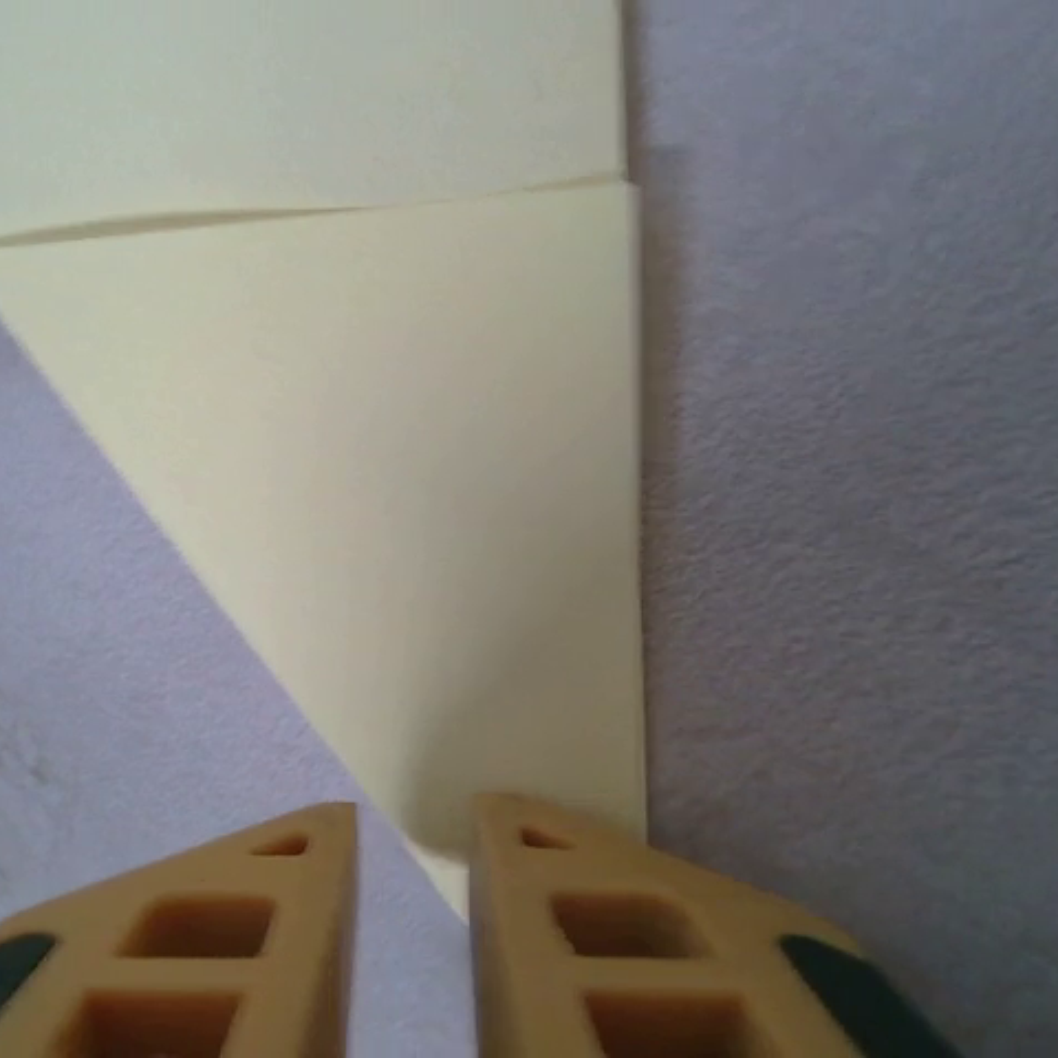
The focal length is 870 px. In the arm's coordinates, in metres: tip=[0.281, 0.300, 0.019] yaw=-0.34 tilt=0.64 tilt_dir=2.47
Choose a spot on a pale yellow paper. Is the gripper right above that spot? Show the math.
Pale yellow paper: pixel (369, 408)
Going straight down, the gripper lands at: (449, 810)
Error right in the picture: about -0.009 m
Error up in the picture: about 0.044 m
Picture right, in the arm's axes = (cos(yaw), sin(yaw)) = (cos(-0.34), sin(-0.34)) = (0.943, -0.333)
Picture up, in the arm's axes = (-sin(yaw), cos(yaw)) = (0.333, 0.943)
Move = error right * picture right + error up * picture up = -0.009 * (0.943, -0.333) + 0.044 * (0.333, 0.943) = (0.006, 0.044) m
New position = tip + move = (0.281, 0.300) + (0.006, 0.044) = (0.287, 0.344) m
Distance to move = sqrt(0.006^2 + 0.044^2) = 0.044 m
Lined up (within 0.02 m)? 0.044 >= 0.02, so no
